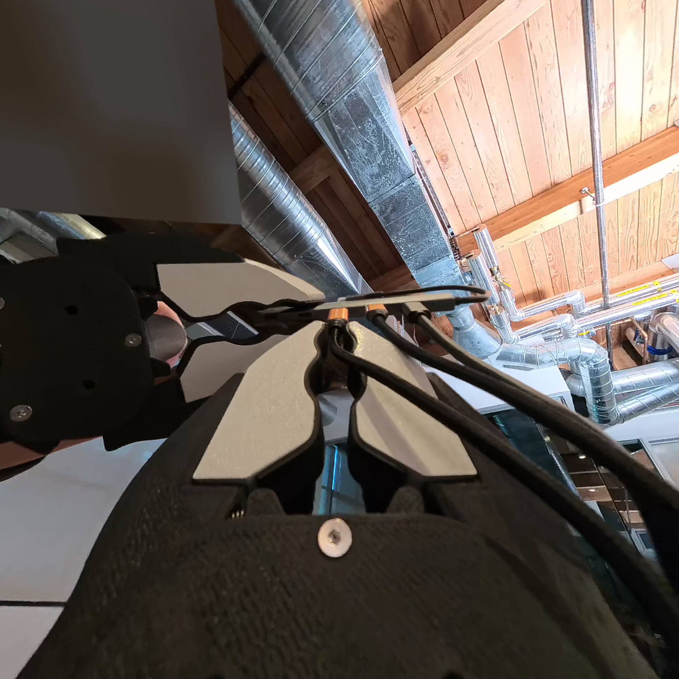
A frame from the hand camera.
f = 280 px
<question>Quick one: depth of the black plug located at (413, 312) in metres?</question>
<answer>0.15 meters</answer>
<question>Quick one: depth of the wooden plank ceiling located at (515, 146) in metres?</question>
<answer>2.02 meters</answer>
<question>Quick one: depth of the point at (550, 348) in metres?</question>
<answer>2.48 meters</answer>
